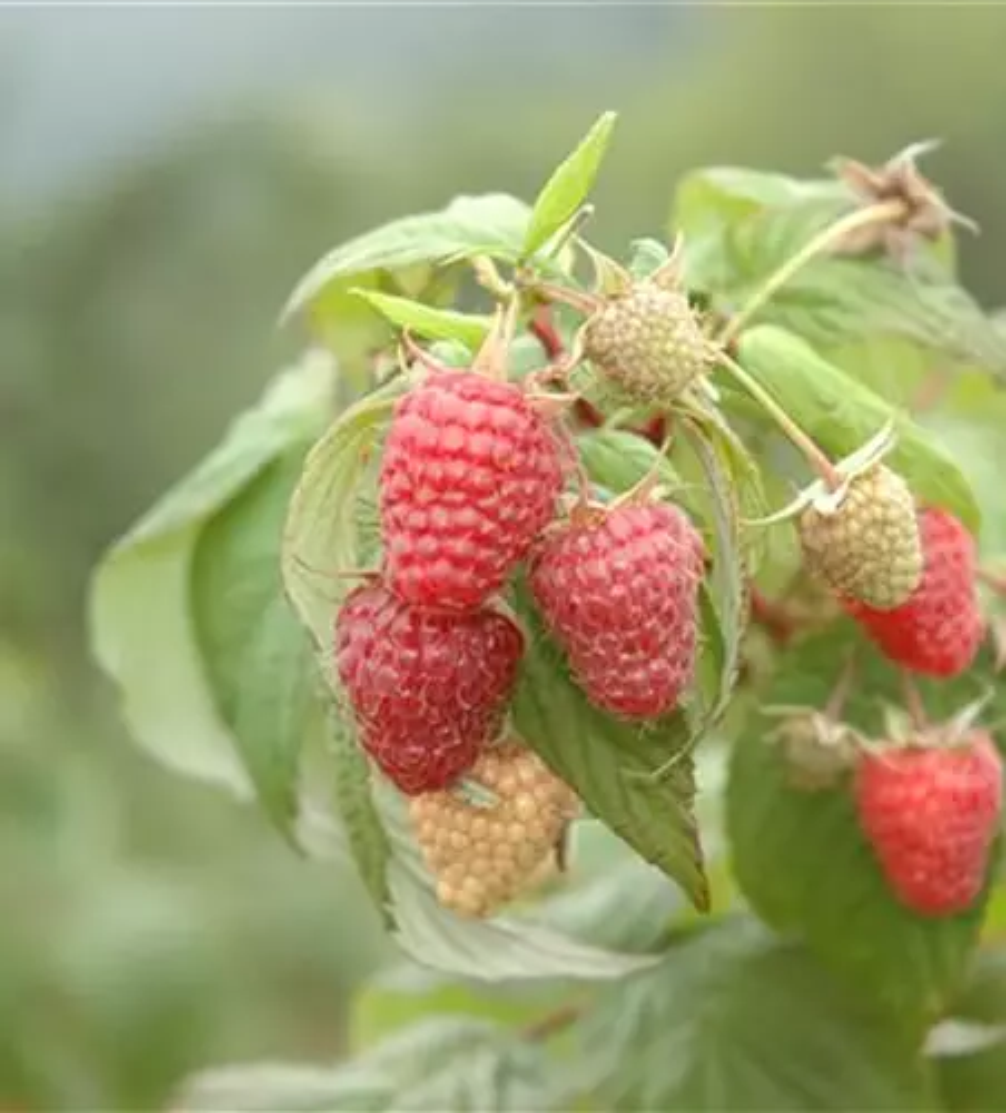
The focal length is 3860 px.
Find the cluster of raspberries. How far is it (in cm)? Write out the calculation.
Location: (470, 633)
Edge pixels: (475, 913), (519, 388)
Size in pixels = √((519 − 475)² + (913 − 388)²) = 527 px
Real size ≈ 5.1 cm
Distance = focal length × real size / size in pixels = 3860 × 5.1 / 527 = 37.4 cm
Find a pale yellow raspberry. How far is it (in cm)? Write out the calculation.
Location: (492, 833)
Edge pixels: (439, 900), (546, 766)
Size in pixels = √((546 − 439)² + (900 − 766)²) = 171 px
Real size ≈ 1.8 cm
Distance = focal length × real size / size in pixels = 3860 × 1.8 / 171 = 40.6 cm
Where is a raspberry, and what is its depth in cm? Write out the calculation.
Location: (464, 488)
Edge pixels: (437, 606), (488, 379)
Size in pixels = √((488 − 437)² + (606 − 379)²) = 233 px
Real size ≈ 2.2 cm
Distance = focal length × real size / size in pixels = 3860 × 2.2 / 233 = 36.4 cm
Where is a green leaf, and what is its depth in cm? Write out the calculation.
Location: (165, 586)
Edge pixels: (139, 742), (312, 359)
Size in pixels = √((312 − 139)² + (742 − 359)²) = 420 px
Real size ≈ 5.8 cm
Distance = focal length × real size / size in pixels = 3860 × 5.8 / 420 = 53.3 cm
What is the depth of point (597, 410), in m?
0.41
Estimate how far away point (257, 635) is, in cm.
48.2
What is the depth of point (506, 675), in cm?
38.5
